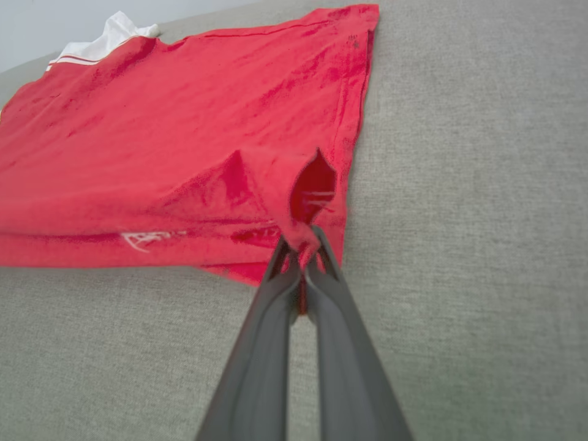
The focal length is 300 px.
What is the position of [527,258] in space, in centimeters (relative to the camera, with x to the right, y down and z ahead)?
(10.9, 1.8, 13.6)

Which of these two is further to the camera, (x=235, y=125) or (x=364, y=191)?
(x=235, y=125)

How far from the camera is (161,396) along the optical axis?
155 millimetres

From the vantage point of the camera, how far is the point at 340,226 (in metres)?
0.163

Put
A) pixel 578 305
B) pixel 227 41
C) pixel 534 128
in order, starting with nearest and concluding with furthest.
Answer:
1. pixel 578 305
2. pixel 534 128
3. pixel 227 41

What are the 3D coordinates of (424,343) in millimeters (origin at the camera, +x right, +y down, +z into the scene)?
(59, 55, 133)

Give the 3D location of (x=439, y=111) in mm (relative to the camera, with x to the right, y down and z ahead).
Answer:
(92, -69, 185)

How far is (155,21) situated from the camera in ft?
1.931

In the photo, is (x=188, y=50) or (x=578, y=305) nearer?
(x=578, y=305)

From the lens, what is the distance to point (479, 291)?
13.5 centimetres

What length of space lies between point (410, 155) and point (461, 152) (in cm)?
2.8

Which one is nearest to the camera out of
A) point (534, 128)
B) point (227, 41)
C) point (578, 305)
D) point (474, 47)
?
point (578, 305)

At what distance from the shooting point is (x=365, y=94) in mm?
207

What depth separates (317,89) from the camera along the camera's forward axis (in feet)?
0.707

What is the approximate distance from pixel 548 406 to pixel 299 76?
0.235m

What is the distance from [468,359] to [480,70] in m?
0.183

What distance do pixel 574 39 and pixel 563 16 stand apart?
3.4 centimetres

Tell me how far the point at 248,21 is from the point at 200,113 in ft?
0.523

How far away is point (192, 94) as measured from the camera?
0.839 feet

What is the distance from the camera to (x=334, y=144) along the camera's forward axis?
7.31 inches

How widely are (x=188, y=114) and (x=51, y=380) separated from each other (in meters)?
0.201

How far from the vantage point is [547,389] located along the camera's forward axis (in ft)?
0.377

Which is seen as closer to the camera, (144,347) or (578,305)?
(578,305)
